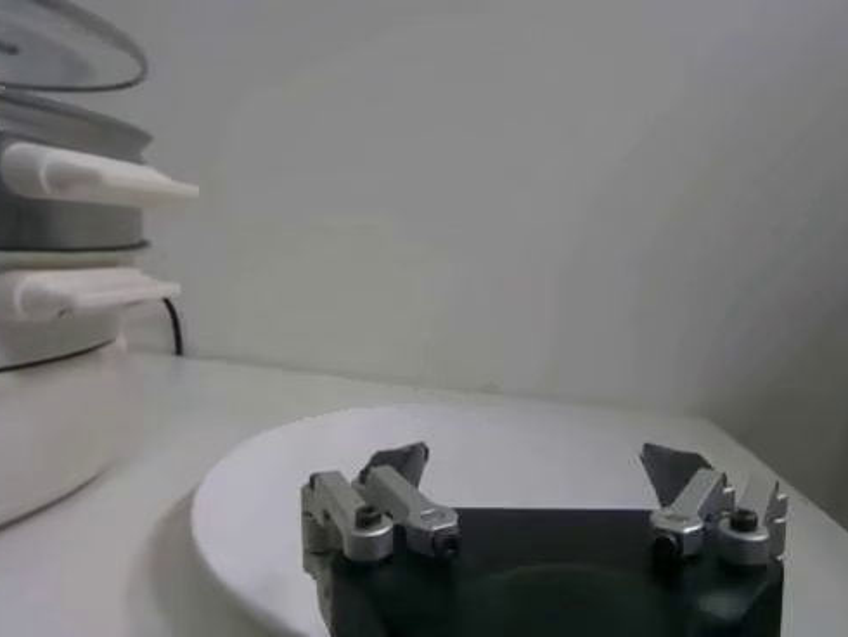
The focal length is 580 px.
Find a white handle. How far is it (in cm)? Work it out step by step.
Position in the image: (47, 173)
Endpoints: (94, 203), (102, 159)
Size in pixels = √((102 - 94)² + (203 - 159)²) = 45 px
True size ≈ 2.1 cm
Distance = focal length · true size / size in pixels = 580 · 2.1 / 45 = 27.1 cm
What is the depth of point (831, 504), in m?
0.748
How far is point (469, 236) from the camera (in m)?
0.650
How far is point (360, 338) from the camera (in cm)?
66.2
